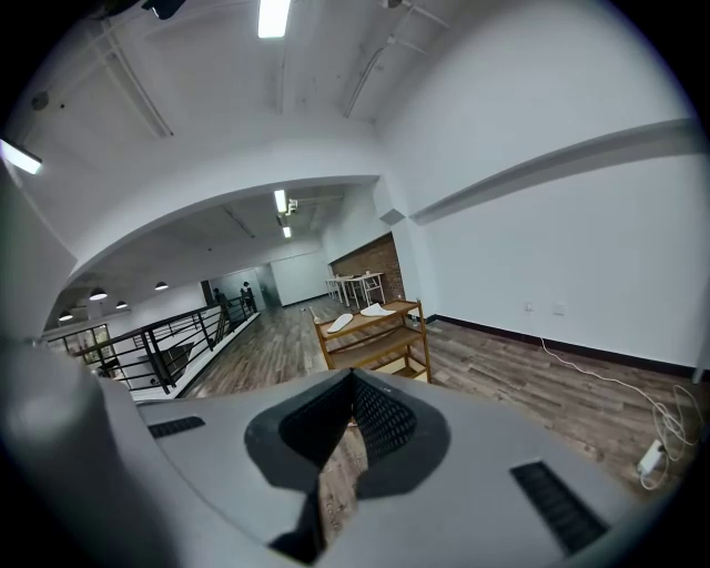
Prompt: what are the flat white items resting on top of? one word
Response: Rack

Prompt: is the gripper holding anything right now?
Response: No, the jaws are open and empty.

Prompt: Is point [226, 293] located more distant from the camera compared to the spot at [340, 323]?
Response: yes

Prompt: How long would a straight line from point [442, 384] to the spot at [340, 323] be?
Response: 3.0 ft

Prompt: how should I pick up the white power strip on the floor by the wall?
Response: Grip it by its body and lift slowly, keeping the loose cable from snagging.

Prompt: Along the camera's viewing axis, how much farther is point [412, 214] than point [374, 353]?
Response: 3.1 ft

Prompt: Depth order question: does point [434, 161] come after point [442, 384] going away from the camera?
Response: yes

